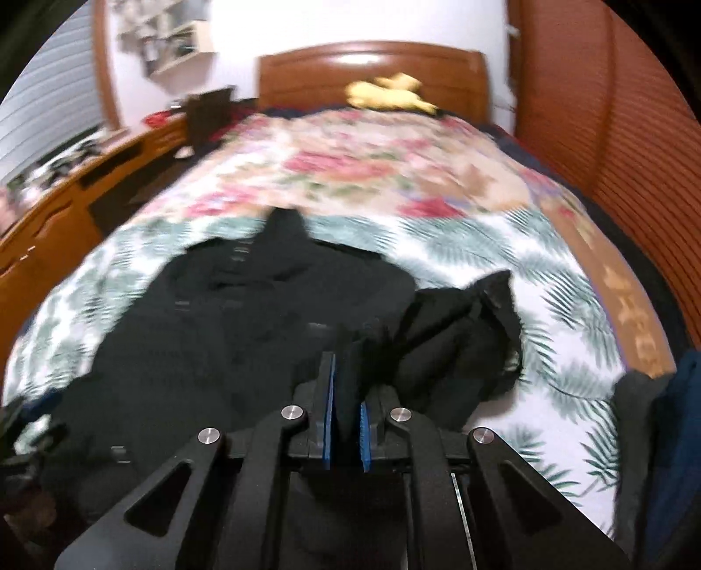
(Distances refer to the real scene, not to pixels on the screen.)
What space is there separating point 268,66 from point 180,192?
124.9 centimetres

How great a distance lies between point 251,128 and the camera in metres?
1.221

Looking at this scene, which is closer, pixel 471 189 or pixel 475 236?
pixel 475 236

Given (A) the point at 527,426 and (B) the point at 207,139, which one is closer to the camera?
(A) the point at 527,426

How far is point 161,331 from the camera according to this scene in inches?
12.32

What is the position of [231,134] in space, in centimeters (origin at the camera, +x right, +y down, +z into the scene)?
(-60.0, -83.5, 117.4)

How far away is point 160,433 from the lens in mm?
209

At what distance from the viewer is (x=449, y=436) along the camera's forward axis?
73 mm

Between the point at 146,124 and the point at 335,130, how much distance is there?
4.624 ft

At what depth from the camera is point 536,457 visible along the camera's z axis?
0.171m

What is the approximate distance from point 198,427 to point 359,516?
17.7 cm

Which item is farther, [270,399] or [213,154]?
[213,154]

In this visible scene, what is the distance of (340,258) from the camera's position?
375mm

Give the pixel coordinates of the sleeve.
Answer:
[460,342]

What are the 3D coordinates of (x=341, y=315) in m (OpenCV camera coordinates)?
(-0.003, 0.029, 0.316)

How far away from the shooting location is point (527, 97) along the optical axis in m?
0.840

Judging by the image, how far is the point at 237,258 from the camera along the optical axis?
411mm

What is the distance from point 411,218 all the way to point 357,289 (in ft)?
0.759
